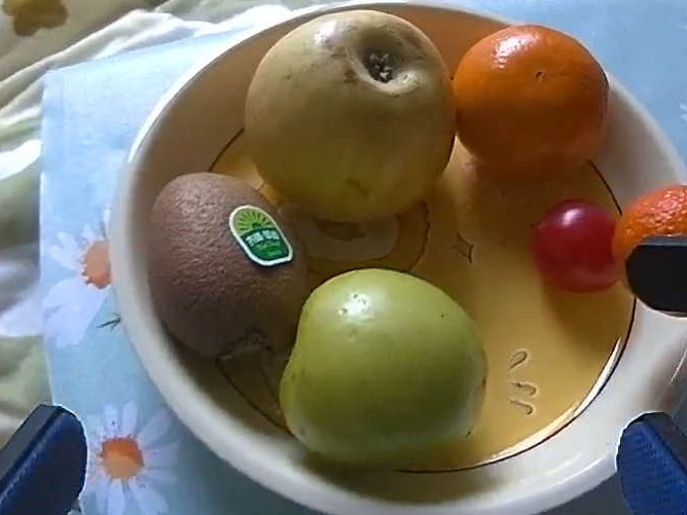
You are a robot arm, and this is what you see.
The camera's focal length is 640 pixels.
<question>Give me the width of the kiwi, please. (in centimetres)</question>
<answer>4.7</answer>
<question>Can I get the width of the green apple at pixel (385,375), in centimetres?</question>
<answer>5.0</answer>
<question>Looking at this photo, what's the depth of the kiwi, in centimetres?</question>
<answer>16.9</answer>
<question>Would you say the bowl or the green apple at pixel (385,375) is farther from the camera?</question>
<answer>bowl</answer>
